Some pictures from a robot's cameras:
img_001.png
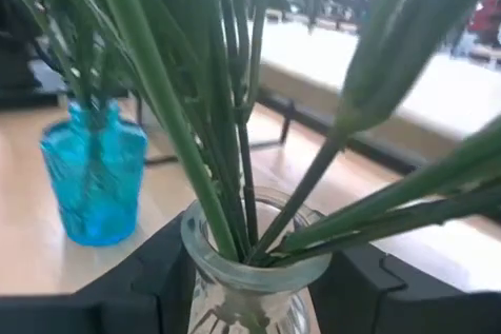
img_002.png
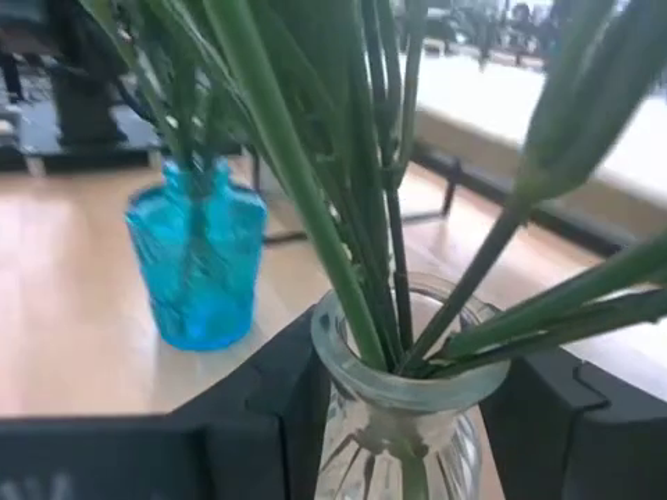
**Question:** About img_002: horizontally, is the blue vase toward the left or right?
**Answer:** left

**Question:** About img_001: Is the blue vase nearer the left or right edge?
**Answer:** left

